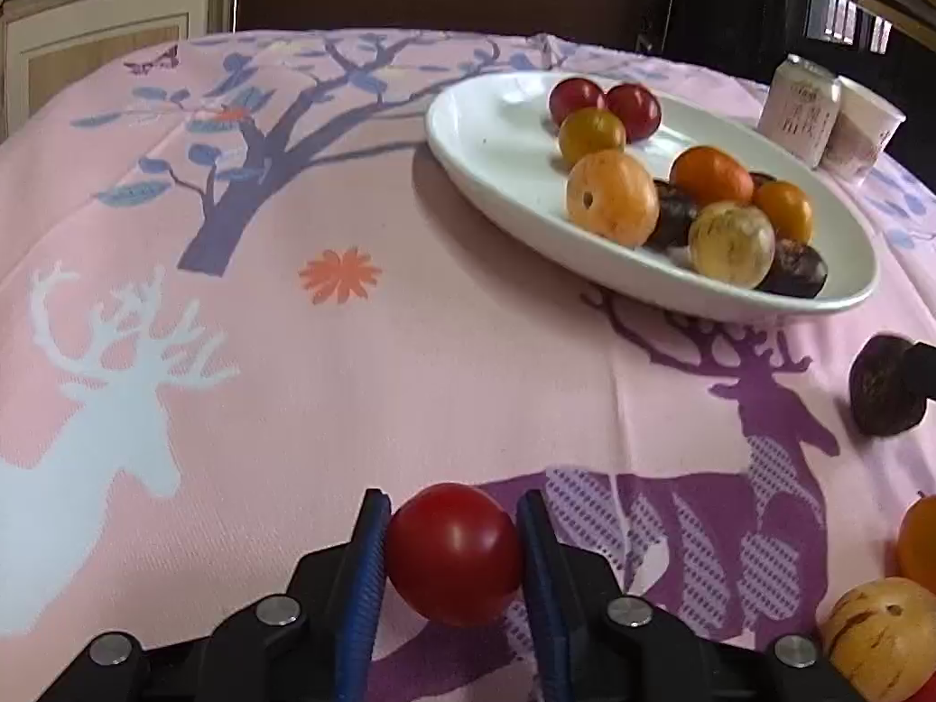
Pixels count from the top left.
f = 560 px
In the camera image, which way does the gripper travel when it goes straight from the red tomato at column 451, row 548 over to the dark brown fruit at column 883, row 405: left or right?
right
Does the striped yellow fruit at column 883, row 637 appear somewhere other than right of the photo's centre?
no
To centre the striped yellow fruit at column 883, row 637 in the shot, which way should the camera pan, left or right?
right
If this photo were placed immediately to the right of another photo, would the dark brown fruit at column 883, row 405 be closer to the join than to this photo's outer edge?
no
